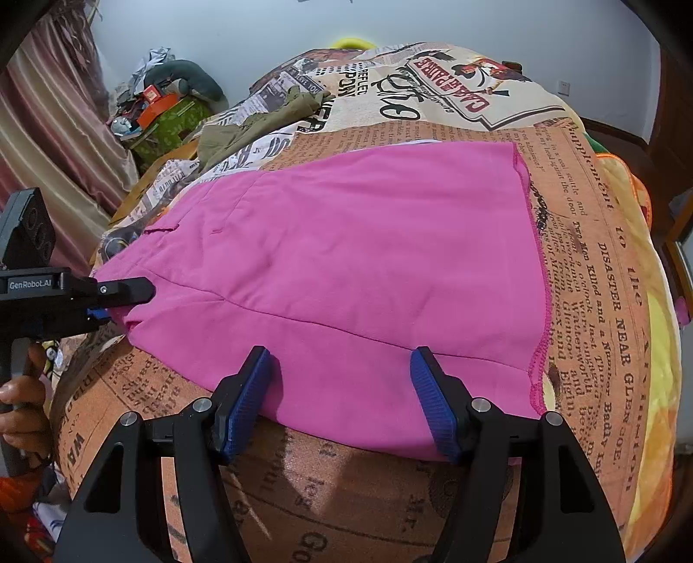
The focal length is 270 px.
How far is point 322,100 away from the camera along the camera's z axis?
0.377 meters

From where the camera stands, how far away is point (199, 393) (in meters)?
0.108

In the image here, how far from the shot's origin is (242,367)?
95mm

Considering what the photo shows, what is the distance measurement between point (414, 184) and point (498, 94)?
301 millimetres

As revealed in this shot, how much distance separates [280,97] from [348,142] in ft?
1.397

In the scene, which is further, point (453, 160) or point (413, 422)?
point (453, 160)

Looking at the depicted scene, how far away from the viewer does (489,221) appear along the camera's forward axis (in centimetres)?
15.7

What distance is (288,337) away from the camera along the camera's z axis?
0.406ft

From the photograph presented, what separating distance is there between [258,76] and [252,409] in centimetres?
180.1

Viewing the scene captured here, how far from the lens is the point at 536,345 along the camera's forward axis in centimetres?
10.4

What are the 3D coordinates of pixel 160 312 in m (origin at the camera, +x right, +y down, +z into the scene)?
(-0.108, 0.015, 0.136)

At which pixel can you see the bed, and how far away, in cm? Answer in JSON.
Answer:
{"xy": [433, 498], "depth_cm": 7.4}

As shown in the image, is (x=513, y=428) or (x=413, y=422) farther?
(x=413, y=422)

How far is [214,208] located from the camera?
209 millimetres

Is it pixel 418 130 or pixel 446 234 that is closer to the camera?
pixel 446 234

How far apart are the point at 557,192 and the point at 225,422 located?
0.304m

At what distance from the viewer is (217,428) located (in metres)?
0.065

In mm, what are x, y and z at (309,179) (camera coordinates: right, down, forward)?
(-25, -93, 215)
